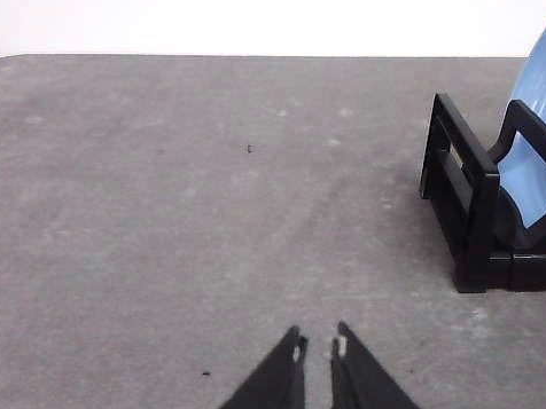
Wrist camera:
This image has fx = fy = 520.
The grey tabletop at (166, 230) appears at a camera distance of 36.4 centimeters.
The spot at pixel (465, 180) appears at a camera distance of 33.4 centimeters.
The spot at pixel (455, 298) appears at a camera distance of 29.5 centimeters.
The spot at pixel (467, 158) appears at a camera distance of 29.0 centimeters.
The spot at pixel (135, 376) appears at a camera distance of 25.8 centimeters.
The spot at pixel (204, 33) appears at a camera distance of 70.4 centimeters.
